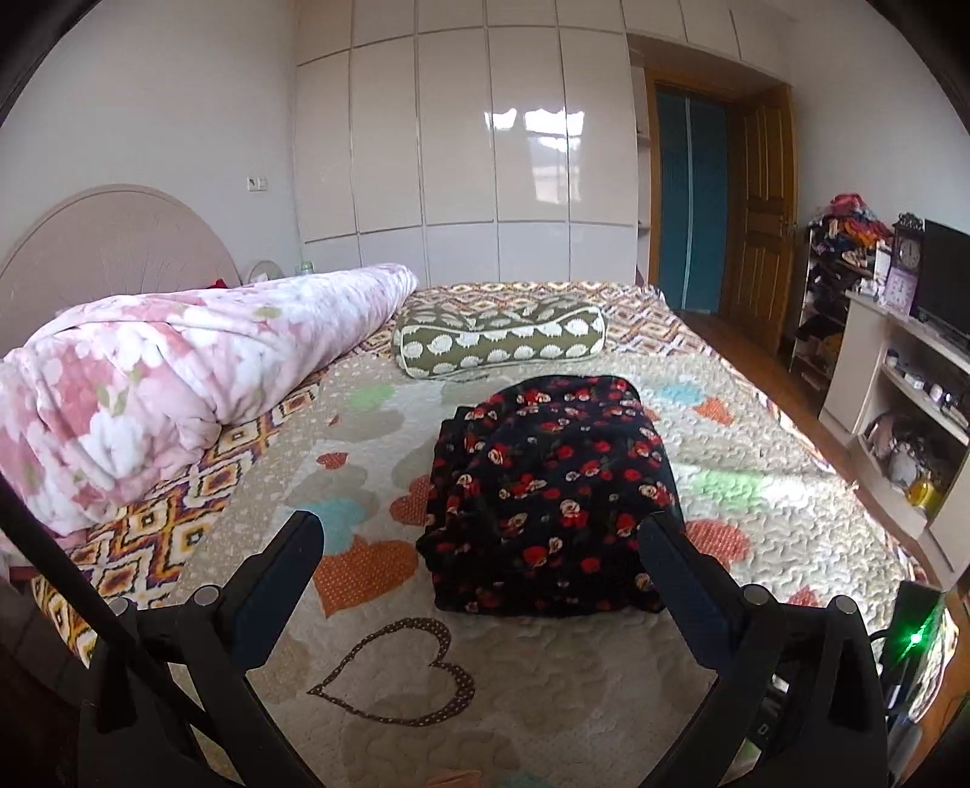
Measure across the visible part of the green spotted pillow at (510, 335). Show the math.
Real size ≈ 41.3 cm
Edges: (393, 343), (605, 330)
Apparent size = √((605 - 393)² + (343 - 330)²) = 212 px
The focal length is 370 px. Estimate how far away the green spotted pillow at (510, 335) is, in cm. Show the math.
Depth = focal length × real size / apparent size = 370 × 41.3 / 212 = 72.1 cm
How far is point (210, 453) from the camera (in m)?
0.521
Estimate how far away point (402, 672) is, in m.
0.239
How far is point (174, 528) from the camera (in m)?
0.360
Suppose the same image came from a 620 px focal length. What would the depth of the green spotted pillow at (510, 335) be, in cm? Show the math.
Depth = focal length × real size / apparent size = 620 × 41.3 / 212 = 120.8 cm
